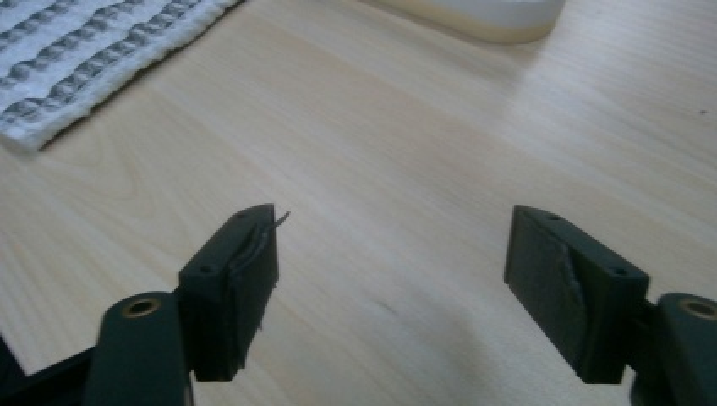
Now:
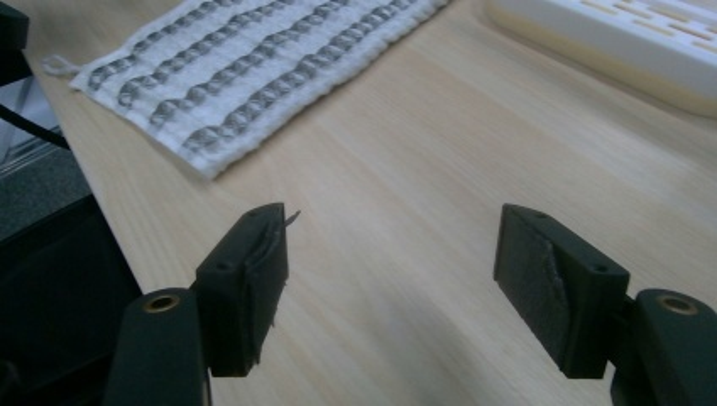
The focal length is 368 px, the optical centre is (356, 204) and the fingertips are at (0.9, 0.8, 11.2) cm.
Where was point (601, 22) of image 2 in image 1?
out of view
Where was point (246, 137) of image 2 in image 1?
[72, 105]
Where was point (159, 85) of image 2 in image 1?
out of view
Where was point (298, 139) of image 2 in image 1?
[131, 104]
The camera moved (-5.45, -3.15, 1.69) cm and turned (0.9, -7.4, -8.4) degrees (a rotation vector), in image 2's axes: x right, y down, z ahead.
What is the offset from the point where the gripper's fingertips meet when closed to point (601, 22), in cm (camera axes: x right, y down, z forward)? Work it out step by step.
Same point in image 1: out of view, so can't triangulate
Estimated depth ≈ 19.0 cm
Right of the camera = (x - centre x) · depth / focal length = (601 - 356) · 19.0 / 368 = 12.6 cm
Down from the camera = (y - centre y) · depth / focal length = (22 - 204) · 19.0 / 368 = -9.4 cm
Offset = (right, down, depth) - fingertips = (12.6, -9.4, 19.0) - (0.9, 0.8, 11.2) = (11.7, -10.2, 7.8) cm
Between the fingers? no
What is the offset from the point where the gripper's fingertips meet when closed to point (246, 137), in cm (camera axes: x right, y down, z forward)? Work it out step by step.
Same point in image 1: (72, 105)
Lens distortion: small
Without the rotation = (72, 105) rotated by (-0.9, 7.4, 8.4) degrees = (157, 85)
Parallax in x = 157 - 246 = -89 px
Pixels from centre = 157 - 356 = -199 px
Depth = (focal length · move right - pixels from centre · move ahead) / parallax = (368 · (-5.45) - (-199) · 1.69) / (-89) = (-2005.6 - (-336.31)) / (-89) = -1669.29 / (-89) = 18.8 cm
Right of the camera = (x - centre x) · depth / focal length = (246 - 356) · 18.8 / 368 = -5.6 cm
Down from the camera = (y - centre y) · depth / focal length = (137 - 204) · 18.8 / 368 = -3.4 cm
Offset = (right, down, depth) - fingertips = (-5.6, -3.4, 18.8) - (0.9, 0.8, 11.2) = (-6.5, -4.2, 7.6) cm
Between the fingers? no
